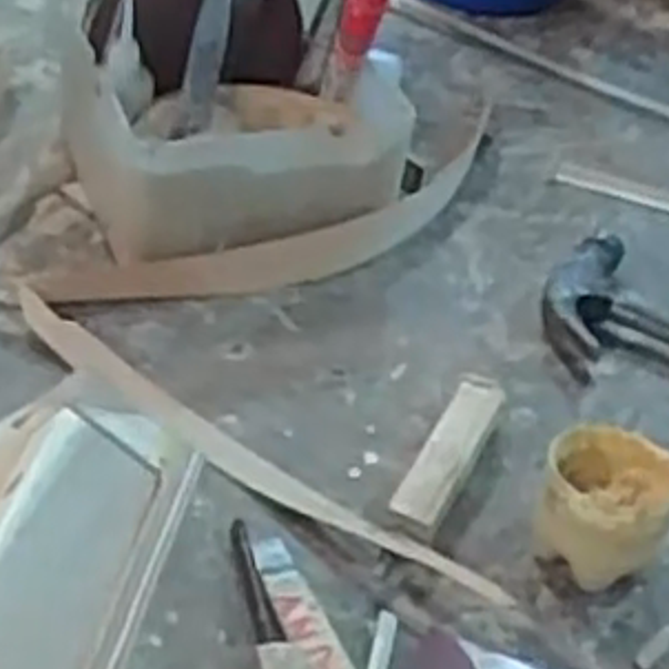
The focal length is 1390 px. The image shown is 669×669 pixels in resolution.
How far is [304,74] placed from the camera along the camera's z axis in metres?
0.754

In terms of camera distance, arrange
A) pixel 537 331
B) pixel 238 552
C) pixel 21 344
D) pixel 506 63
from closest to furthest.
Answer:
pixel 238 552 → pixel 21 344 → pixel 537 331 → pixel 506 63

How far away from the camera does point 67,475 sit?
1.463ft

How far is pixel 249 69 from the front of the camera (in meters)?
0.744

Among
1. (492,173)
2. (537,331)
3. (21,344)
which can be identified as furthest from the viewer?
(492,173)

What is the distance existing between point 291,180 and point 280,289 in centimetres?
5.8

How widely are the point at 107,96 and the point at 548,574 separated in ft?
1.035

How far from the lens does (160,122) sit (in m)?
0.725

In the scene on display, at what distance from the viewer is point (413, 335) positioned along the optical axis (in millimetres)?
695

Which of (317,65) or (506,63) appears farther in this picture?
(506,63)

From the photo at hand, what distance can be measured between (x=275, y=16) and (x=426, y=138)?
0.155 metres

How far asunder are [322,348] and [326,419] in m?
0.051

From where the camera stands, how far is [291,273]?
71.7cm

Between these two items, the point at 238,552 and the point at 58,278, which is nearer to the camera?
the point at 238,552

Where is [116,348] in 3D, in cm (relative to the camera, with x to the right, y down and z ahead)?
(-10.3, 0.7, 65.4)

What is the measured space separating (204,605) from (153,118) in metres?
0.283

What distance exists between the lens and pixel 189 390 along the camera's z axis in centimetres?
64.5

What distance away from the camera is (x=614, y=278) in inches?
29.34

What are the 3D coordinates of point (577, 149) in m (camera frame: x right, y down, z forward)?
(0.148, -0.113, 0.848)

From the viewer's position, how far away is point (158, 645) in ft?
1.760

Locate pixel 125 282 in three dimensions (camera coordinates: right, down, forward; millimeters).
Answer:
(-104, -26, 687)

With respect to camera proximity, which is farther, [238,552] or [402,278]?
[402,278]

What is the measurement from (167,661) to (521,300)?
0.955 feet
